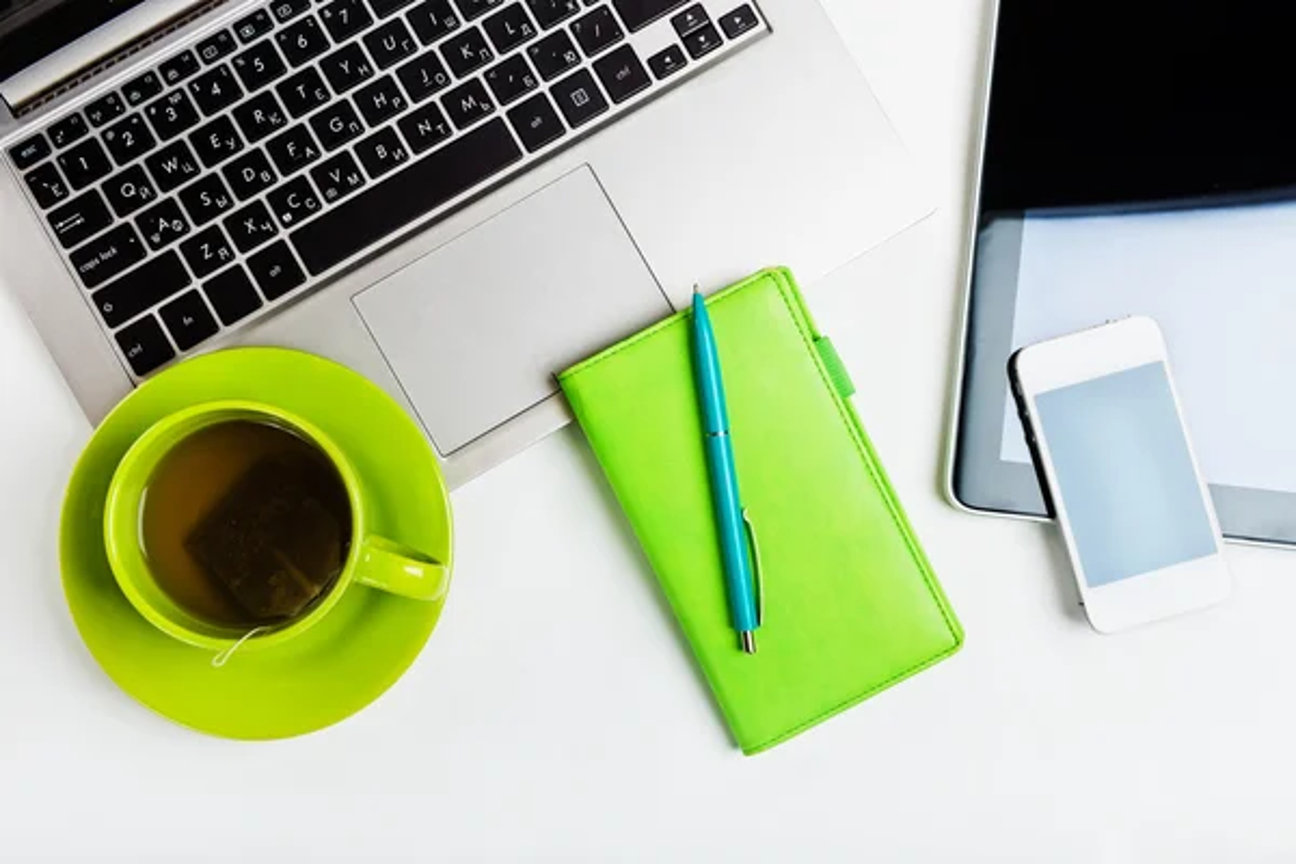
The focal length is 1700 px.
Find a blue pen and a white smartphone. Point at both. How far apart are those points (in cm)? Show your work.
Blue pen: pixel (724, 480), depth ≈ 64.6 cm
White smartphone: pixel (1122, 474), depth ≈ 66.8 cm
Gap in the image plane ≈ 15.7 cm
Depth gap = 66.8 - 64.6 = 2.2 cm
Total distance = √(gap in the image plane² + depth gap²) = √(15.7² + 2.2²) = 15.9 cm
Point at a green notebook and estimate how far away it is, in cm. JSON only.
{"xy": [789, 500], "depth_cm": 65.3}
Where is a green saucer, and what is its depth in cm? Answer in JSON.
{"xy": [314, 655], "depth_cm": 64.2}
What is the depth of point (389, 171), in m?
0.647
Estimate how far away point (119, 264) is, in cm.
63.7
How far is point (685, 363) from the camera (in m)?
0.649
